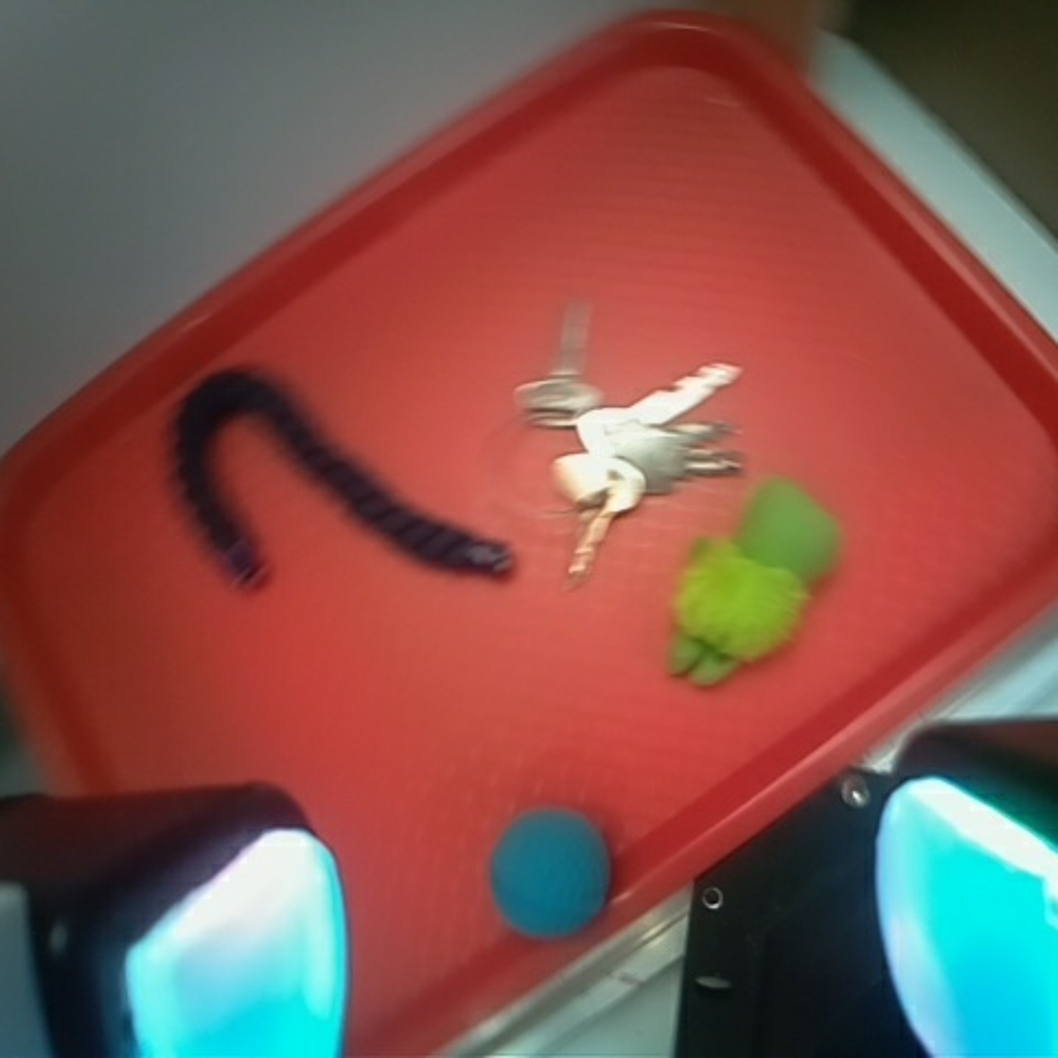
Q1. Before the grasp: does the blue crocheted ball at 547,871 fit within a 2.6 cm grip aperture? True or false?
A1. False

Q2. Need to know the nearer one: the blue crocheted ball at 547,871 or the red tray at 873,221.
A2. The blue crocheted ball, by the look of it.

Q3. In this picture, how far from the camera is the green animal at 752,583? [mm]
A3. 253 mm or so.

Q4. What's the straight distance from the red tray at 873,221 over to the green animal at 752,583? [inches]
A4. Roughly 6.2 in in a straight line.

